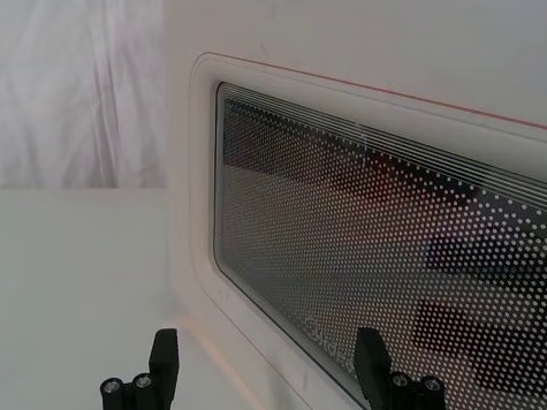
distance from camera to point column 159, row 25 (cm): 60.8
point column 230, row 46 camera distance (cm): 23.9
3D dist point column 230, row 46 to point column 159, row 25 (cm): 42.5
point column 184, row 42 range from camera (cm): 27.4
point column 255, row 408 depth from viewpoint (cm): 30.2
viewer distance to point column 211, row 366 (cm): 33.0
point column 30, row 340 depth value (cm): 34.2
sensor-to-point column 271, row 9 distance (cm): 20.8
